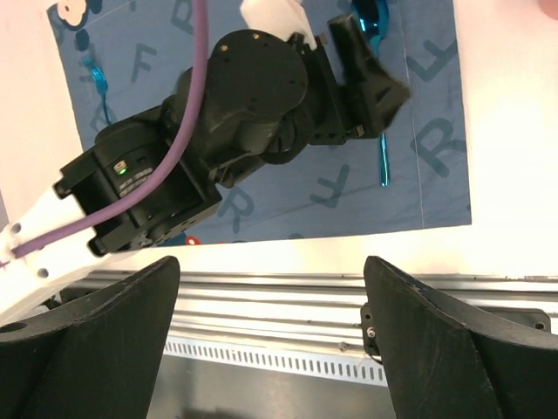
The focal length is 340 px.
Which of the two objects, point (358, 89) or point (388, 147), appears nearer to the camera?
point (358, 89)

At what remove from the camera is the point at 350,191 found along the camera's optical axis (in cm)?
41.6

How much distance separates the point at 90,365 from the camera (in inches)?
3.06

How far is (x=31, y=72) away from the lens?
1.978 ft

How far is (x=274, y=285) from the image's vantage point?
0.492m

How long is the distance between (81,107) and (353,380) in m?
0.603

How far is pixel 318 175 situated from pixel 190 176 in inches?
8.90

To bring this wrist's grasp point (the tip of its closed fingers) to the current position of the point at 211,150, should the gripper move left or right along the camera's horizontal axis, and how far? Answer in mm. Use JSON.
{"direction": "left", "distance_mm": 37}

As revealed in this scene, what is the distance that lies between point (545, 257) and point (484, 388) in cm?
37.1

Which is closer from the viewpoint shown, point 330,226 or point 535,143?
point 535,143

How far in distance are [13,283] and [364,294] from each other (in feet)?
1.189

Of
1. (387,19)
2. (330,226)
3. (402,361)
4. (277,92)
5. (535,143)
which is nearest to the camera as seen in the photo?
(402,361)

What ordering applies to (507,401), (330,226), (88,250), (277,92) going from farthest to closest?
1. (330,226)
2. (88,250)
3. (277,92)
4. (507,401)

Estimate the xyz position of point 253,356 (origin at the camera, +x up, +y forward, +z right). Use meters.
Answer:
(-0.224, 0.529, -0.040)

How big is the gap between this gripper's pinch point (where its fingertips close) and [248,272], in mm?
365

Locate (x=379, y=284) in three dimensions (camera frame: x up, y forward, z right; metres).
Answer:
(-0.027, 0.128, 0.038)

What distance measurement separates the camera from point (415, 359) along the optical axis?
96 millimetres

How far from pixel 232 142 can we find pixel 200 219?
0.067 metres

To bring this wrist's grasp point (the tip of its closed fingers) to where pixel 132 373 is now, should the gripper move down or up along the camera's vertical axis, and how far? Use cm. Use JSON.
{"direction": "down", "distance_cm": 2.8}

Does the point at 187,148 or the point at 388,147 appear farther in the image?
the point at 388,147

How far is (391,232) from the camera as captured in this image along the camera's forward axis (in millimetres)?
408

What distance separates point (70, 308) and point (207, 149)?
13.2 cm

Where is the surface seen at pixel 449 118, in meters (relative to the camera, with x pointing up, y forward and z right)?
(0.099, 0.357, 0.180)

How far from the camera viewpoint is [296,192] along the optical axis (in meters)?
0.445

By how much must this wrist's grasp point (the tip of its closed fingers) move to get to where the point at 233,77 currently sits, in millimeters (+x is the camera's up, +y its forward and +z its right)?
(92, 33, -21)

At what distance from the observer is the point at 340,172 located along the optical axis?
1.365 feet

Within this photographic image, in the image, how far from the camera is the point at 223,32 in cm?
43.6
